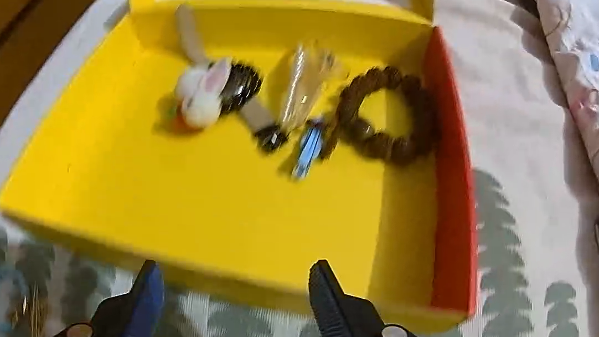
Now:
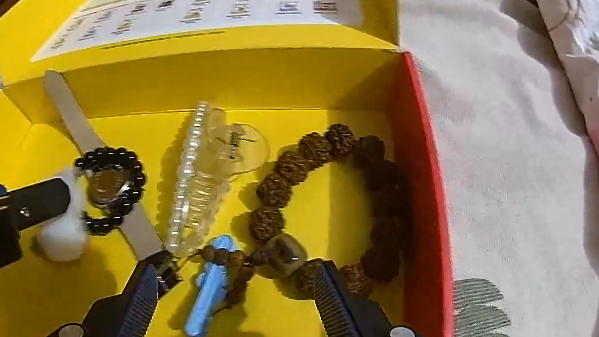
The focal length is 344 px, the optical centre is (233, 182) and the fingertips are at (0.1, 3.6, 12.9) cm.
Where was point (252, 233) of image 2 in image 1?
[337, 117]
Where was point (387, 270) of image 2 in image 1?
[424, 148]
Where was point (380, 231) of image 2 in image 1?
[419, 127]
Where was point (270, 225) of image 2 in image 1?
[349, 113]
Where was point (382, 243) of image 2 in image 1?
[420, 133]
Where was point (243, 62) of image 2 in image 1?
[333, 19]
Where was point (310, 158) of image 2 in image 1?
[374, 80]
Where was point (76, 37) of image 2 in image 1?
out of view
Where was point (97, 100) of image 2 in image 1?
[214, 33]
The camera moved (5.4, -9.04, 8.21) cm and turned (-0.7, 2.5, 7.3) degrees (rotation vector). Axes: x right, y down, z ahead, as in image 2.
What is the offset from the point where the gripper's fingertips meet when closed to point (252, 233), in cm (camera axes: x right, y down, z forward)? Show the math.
In image 1: (337, 117)
Lens distortion: small
Without the rotation = (337, 117) rotated by (0.7, -2.5, -7.3) degrees = (312, 102)
Shift in y = 102 - 233 = -131 px
Pixels from centre = 102 - 182 = -80 px
Depth = (focal length * move down - pixels from centre * move ahead) / shift = (344 * (-9.04) - (-80) * 8.21) / (-131) = (-3109.76 - (-656.8)) / (-131) = -2452.96 / (-131) = 18.7 cm
Right of the camera = (x - centre x) * depth / focal length = (252 - 233) * 18.7 / 344 = 1.0 cm
Down from the camera = (y - centre y) * depth / focal length = (233 - 182) * 18.7 / 344 = 2.8 cm
Offset = (right, down, depth) - fingertips = (1.0, 2.8, 18.7) - (0.1, 3.6, 12.9) = (0.9, -0.8, 5.8) cm
Between the fingers? no
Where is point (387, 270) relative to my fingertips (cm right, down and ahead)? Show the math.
In image 1: (424, 148)
Lens distortion: too large to triangulate
Depth by eye ~ 14.9 cm
Right of the camera ~ 7.4 cm
Down from the camera ~ 4.2 cm
Offset = (right, down, depth) - fingertips = (7.4, 4.2, 14.9) - (0.1, 3.6, 12.9) = (7.3, 0.6, 2.0) cm
Between the fingers? no
